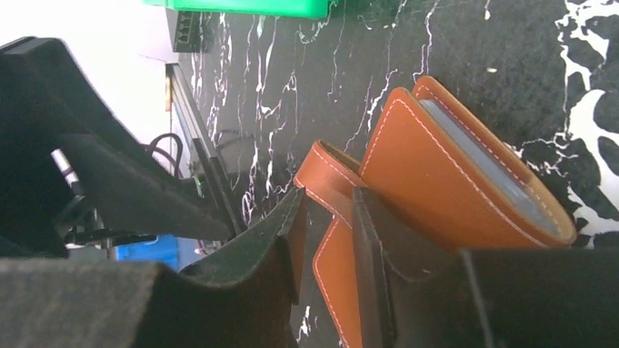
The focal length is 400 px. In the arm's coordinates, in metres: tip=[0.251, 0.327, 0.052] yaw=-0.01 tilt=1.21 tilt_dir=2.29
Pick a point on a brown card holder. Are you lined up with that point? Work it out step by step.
Brown card holder: pixel (450, 178)
Going straight down, the gripper lands at: (331, 188)
Gap right in the image ≈ 0.050 m
Gap up in the image ≈ 0.010 m
Image right, in the arm's axes = (cos(yaw), sin(yaw)) = (cos(-0.01), sin(-0.01)) = (1.000, -0.010)
Image up, in the arm's axes = (-sin(yaw), cos(yaw)) = (0.010, 1.000)
Move = gap right × image right + gap up × image up = 0.050 × (1.000, -0.010) + 0.010 × (0.010, 1.000) = (0.050, 0.009) m
Goal = tip + move = (0.251, 0.327) + (0.050, 0.009) = (0.301, 0.336) m
Distance to move = √(0.050² + 0.009²) = 0.051 m
Lined up (within 0.02 m)? 0.051 ≥ 0.02, so no
